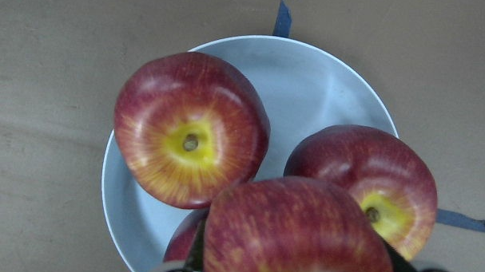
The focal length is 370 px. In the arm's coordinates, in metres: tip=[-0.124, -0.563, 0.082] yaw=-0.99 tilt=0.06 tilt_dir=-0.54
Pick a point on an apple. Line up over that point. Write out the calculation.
Apple: at (296, 236)
Going straight down, the gripper lands at: (269, 184)
Error right in the picture ≈ -0.003 m
Error up in the picture ≈ 0.025 m (measured in the arm's xy plane; from this camera angle, the point appears below the landing spot)
Picture right, in the arm's axes = (cos(yaw), sin(yaw)) = (cos(-0.99), sin(-0.99)) = (0.549, -0.836)
Picture up, in the arm's axes = (-sin(yaw), cos(yaw)) = (0.836, 0.549)
Move = error right * picture right + error up * picture up = -0.003 * (0.549, -0.836) + 0.025 * (0.836, 0.549) = (0.019, 0.016) m
Target = tip + move = (-0.124, -0.563) + (0.019, 0.016) = (-0.105, -0.547) m
Distance to move = sqrt(0.019^2 + 0.016^2) = 0.025 m
Lined up already (within 0.02 m)? 0.025 >= 0.02, so no
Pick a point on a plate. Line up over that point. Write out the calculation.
Plate: at (320, 76)
Going straight down, the gripper lands at: (269, 184)
Error right in the picture ≈ 0.031 m
Error up in the picture ≈ 0.071 m
Picture right, in the arm's axes = (cos(yaw), sin(yaw)) = (cos(-0.99), sin(-0.99)) = (0.549, -0.836)
Picture up, in the arm's axes = (-sin(yaw), cos(yaw)) = (0.836, 0.549)
Move = error right * picture right + error up * picture up = 0.031 * (0.549, -0.836) + 0.071 * (0.836, 0.549) = (0.076, 0.013) m
Target = tip + move = (-0.124, -0.563) + (0.076, 0.013) = (-0.048, -0.550) m
Distance to move = sqrt(0.076^2 + 0.013^2) = 0.077 m
Lined up already (within 0.02 m)? 0.077 >= 0.02, so no
